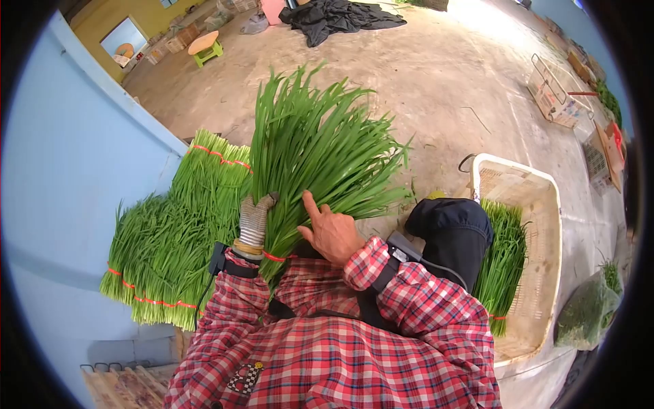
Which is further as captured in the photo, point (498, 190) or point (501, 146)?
point (501, 146)

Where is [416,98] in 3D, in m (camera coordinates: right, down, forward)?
(0.572, -0.566, 1.083)

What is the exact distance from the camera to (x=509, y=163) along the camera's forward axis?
1.635ft

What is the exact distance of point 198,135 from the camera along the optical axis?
0.823 m

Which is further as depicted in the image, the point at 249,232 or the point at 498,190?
the point at 498,190

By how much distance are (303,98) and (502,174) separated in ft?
2.411

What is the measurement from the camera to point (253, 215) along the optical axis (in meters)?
0.364

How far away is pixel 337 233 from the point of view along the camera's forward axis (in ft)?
1.130

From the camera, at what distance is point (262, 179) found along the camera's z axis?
376 millimetres

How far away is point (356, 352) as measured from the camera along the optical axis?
0.185 meters

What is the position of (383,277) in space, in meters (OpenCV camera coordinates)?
(0.096, 0.132, 0.296)

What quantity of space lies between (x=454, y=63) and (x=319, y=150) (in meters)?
1.626

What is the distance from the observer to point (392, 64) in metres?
1.234

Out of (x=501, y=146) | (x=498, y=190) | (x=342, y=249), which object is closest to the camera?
(x=342, y=249)

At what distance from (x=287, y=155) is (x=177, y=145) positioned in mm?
900

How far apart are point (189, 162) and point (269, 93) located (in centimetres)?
64.5

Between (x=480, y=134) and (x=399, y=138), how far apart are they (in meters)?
0.531

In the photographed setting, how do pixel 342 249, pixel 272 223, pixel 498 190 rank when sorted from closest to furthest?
pixel 342 249
pixel 272 223
pixel 498 190

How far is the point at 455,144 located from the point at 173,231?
1380 millimetres

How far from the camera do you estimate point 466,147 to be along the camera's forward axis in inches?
35.73

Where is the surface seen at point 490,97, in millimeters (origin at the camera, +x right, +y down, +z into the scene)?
(1198, -677, 1001)

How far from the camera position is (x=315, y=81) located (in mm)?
1211
